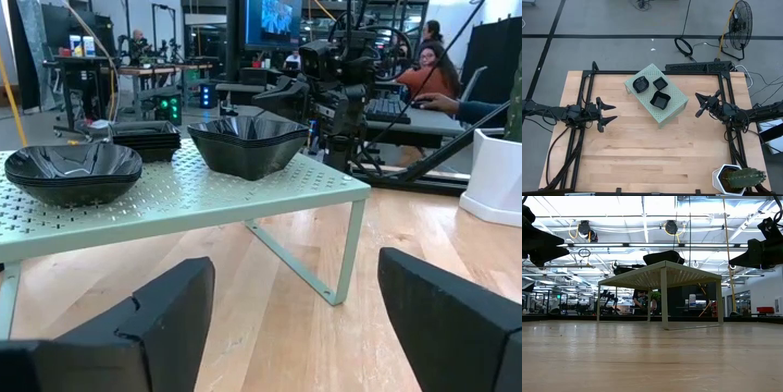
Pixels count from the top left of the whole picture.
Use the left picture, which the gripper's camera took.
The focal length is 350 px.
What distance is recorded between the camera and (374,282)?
1.378 feet

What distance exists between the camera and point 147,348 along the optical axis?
0.198ft

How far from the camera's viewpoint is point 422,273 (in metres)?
0.084

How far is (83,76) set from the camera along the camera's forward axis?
3619mm

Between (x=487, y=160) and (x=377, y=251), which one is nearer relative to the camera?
(x=377, y=251)

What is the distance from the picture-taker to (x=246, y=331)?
0.335m

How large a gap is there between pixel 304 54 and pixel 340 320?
1.277 feet

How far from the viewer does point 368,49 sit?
21.99 inches

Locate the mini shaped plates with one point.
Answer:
(73, 169)

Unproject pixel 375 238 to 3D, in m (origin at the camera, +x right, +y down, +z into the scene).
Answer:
(0.172, 0.063, 0.527)

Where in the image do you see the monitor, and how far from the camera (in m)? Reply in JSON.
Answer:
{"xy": [272, 20], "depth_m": 1.291}

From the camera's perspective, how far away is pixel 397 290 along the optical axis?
0.305 ft

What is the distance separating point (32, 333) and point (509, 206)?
69.1cm

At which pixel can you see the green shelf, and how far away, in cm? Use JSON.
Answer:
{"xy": [182, 196], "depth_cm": 27.4}

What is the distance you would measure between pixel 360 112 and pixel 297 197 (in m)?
0.376

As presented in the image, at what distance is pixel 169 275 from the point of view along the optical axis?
0.088 meters

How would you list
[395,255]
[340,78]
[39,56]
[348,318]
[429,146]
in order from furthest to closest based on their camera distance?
[39,56], [429,146], [340,78], [348,318], [395,255]

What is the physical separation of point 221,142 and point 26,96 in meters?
4.138

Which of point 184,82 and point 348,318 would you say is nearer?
point 348,318

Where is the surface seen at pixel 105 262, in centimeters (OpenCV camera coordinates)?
(-19.2, 8.3, 43.3)
